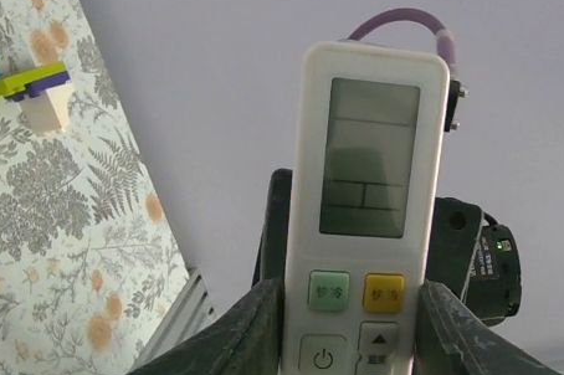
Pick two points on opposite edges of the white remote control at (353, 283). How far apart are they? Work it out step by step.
True span ~ 3.3 cm
Opposite edges: (286, 277), (417, 289)
Apparent span = sqrt((417 - 286)**2 + (289 - 277)**2) = 132 px
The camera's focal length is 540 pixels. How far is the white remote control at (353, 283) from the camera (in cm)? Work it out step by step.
Depth = focal length * true span / apparent span = 540 * 3.3 / 132 = 13.5 cm
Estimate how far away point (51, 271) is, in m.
0.51
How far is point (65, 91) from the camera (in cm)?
52.8
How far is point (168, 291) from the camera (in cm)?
72.0
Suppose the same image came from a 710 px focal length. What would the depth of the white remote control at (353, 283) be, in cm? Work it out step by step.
Depth = focal length * true span / apparent span = 710 * 3.3 / 132 = 17.8 cm
